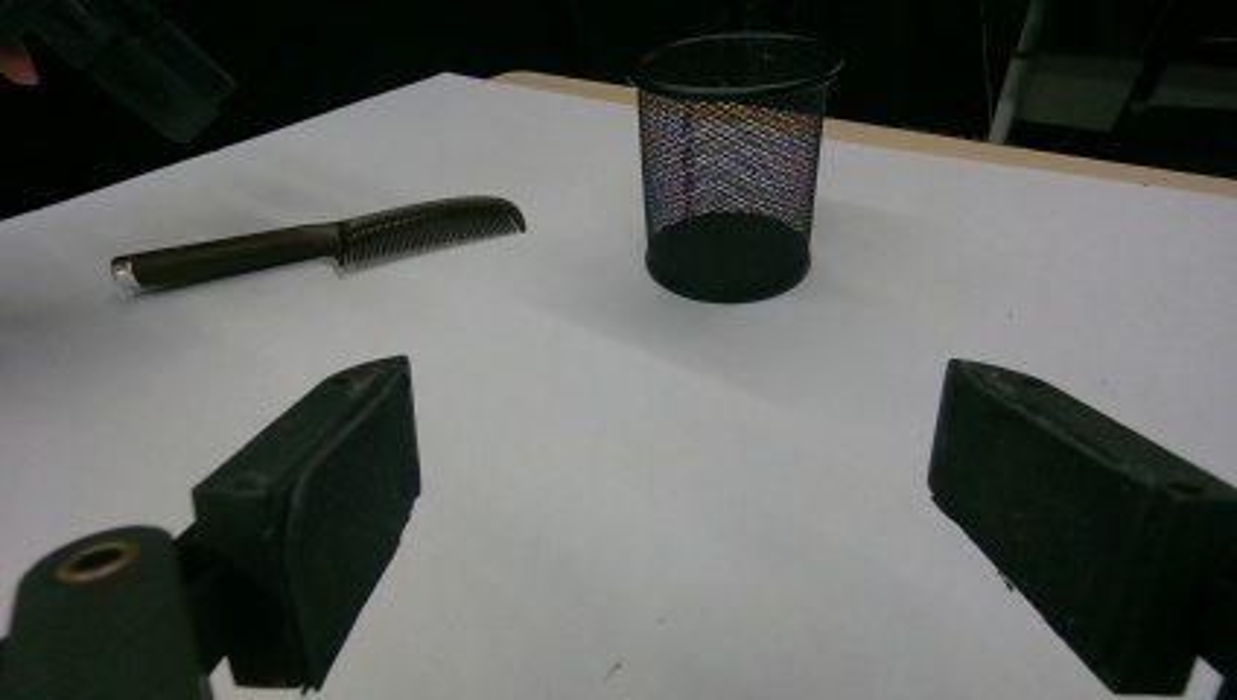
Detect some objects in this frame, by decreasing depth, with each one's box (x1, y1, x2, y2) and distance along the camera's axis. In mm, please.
- black comb: [111, 195, 525, 292], 369 mm
- black mesh pen holder: [633, 35, 840, 303], 246 mm

